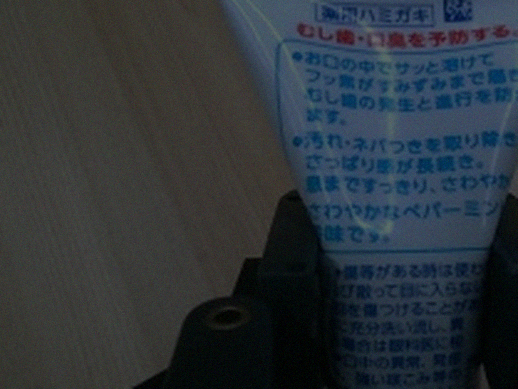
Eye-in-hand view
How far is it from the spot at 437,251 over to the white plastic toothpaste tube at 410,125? 0.019 metres.
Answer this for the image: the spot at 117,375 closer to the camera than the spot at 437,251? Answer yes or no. No.
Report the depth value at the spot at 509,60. 0.071 metres.
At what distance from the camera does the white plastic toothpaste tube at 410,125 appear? 0.074 metres.
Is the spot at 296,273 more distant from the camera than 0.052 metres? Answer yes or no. Yes.
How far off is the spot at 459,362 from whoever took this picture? 0.080 metres.
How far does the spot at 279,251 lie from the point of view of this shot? 0.078 metres.
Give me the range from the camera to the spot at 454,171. 0.075 metres.
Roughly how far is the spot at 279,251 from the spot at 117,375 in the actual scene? 0.139 metres.
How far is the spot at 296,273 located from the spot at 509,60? 0.042 metres.
